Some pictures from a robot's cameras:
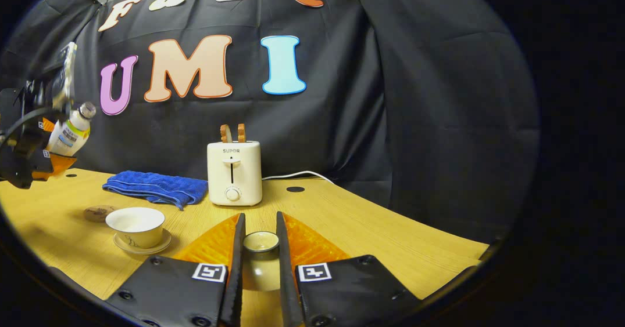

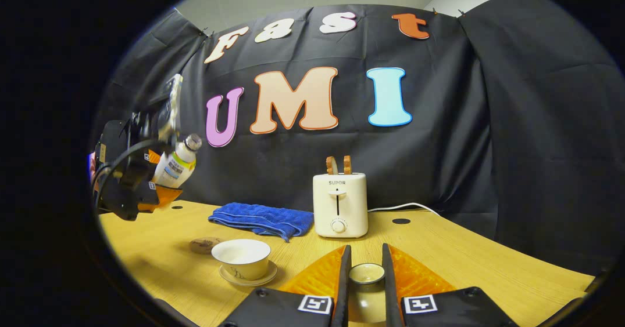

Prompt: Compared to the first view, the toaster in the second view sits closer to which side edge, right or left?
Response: Right.

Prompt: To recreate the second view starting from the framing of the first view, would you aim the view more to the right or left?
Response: Left.

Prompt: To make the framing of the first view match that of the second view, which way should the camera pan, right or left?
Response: Left.

